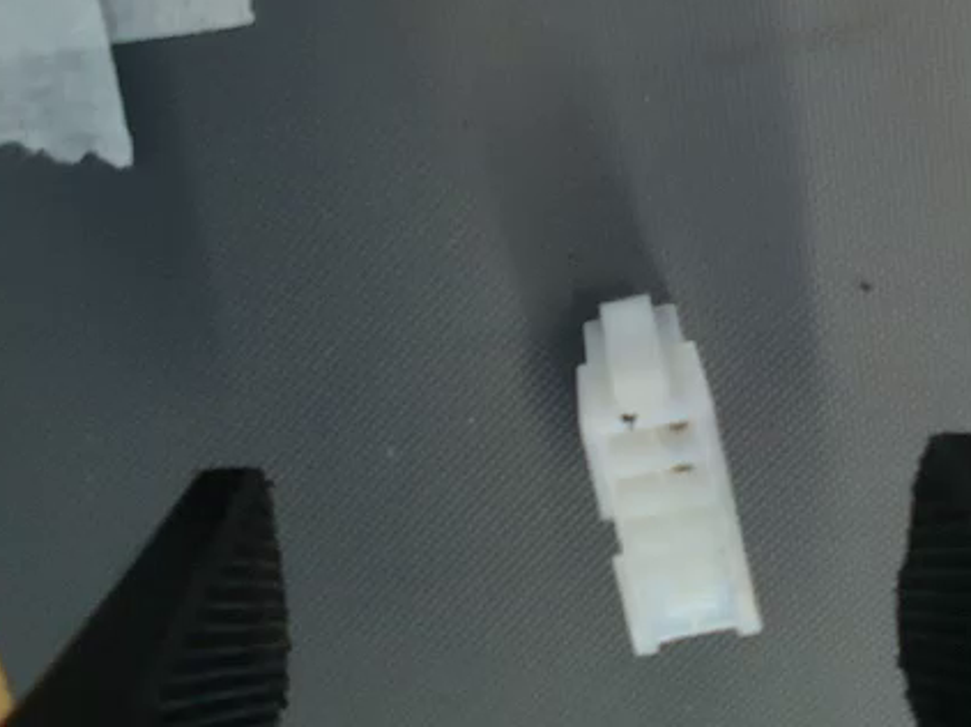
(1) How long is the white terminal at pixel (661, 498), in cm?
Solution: 3.2 centimeters
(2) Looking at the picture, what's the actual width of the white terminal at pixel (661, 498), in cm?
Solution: 1.2 centimeters
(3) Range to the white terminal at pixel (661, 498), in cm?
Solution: 12.5 centimeters
